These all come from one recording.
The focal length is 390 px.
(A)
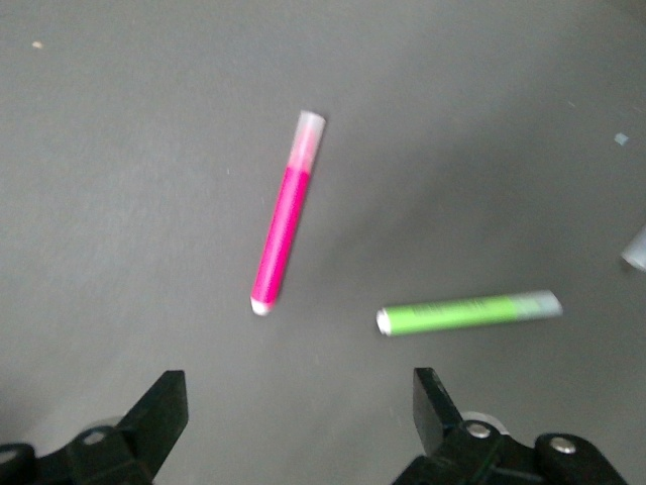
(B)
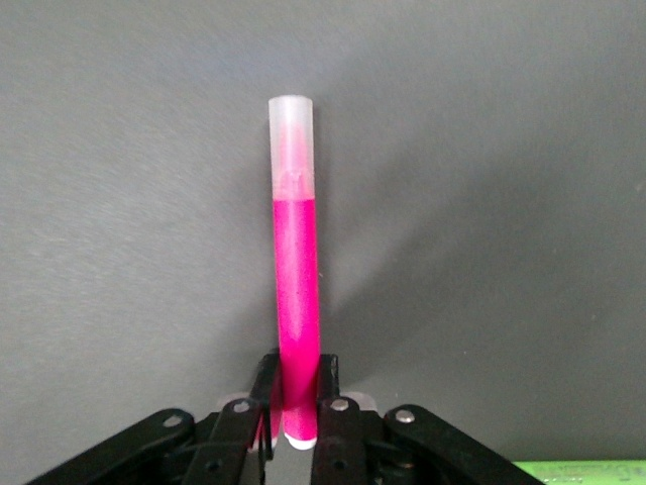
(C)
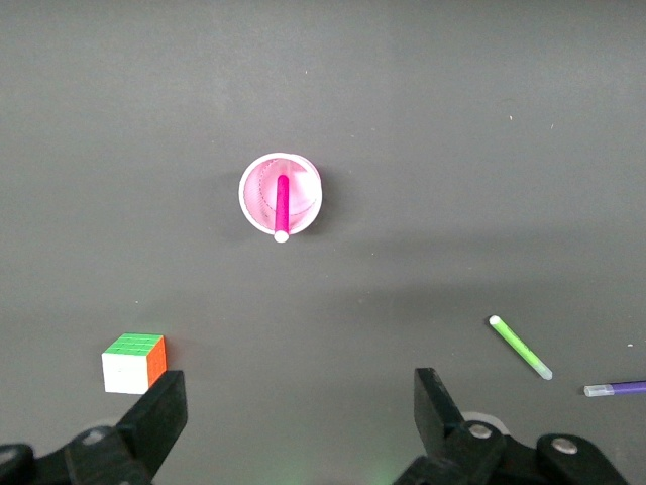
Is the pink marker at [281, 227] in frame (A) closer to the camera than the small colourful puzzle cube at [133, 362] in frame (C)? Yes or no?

Yes.

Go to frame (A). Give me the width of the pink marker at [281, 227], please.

1.8 cm.

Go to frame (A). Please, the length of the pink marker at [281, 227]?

14.3 cm.

